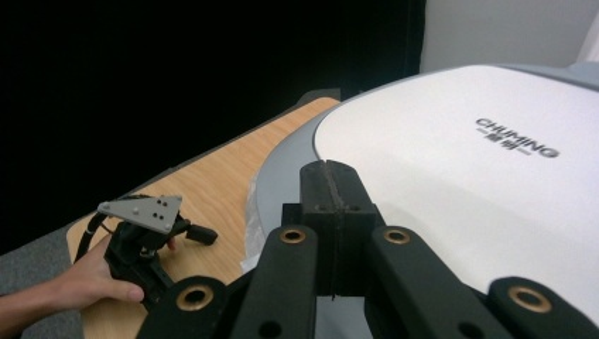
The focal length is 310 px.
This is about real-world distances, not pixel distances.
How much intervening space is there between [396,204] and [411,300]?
7.1cm

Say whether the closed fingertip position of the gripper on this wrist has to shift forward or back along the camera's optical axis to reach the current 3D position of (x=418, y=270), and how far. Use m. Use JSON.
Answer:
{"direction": "back", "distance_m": 0.052}

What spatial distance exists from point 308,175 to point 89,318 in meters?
0.423

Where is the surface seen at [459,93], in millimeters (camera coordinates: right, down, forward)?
(93, -44, 176)

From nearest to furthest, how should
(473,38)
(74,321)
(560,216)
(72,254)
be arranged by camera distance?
(560,216) < (72,254) < (74,321) < (473,38)

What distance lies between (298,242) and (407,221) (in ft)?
0.194

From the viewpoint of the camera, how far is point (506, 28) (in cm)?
141.9

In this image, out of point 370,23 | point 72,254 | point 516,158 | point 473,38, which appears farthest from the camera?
point 473,38

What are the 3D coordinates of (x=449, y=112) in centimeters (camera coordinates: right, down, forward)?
(8.1, -3.1, 16.2)

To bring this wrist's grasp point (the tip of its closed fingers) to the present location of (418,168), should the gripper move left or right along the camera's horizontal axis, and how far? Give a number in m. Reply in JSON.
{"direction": "right", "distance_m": 0.044}

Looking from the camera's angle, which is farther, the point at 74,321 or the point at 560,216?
the point at 74,321

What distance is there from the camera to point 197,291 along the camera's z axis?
0.193 feet

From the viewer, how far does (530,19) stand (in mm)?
1338

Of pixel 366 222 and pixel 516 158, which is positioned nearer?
pixel 366 222

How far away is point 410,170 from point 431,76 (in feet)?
0.313

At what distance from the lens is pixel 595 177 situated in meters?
0.114

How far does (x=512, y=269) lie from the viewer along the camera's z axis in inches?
3.64

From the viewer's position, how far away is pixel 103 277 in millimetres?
337

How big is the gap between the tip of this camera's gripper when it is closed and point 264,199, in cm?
4.2

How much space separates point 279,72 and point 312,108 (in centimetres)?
77.0

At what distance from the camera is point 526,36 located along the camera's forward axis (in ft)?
4.537

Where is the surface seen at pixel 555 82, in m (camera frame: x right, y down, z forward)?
(0.148, -0.050, 0.174)

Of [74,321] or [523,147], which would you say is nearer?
[523,147]

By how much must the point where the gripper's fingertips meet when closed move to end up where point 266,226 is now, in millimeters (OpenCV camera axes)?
(-22, 15, 13)

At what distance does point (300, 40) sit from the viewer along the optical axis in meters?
1.417

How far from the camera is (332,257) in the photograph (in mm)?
81

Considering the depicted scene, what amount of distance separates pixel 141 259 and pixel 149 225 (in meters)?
0.059
